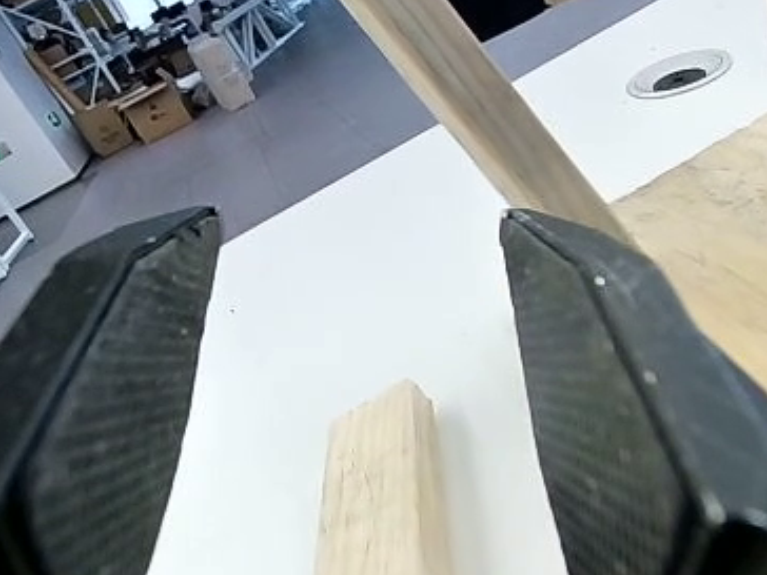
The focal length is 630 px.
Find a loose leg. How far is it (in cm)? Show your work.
Location: (382, 542)
Endpoints: (319, 524), (447, 524)
Apparent span = 447 - 319 = 128 px
True span ≈ 3.8 cm
Depth = focal length × true span / apparent span = 630 × 3.8 / 128 = 18.7 cm
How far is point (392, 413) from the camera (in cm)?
21.6
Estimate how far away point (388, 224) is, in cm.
39.6
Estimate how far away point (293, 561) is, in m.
0.21
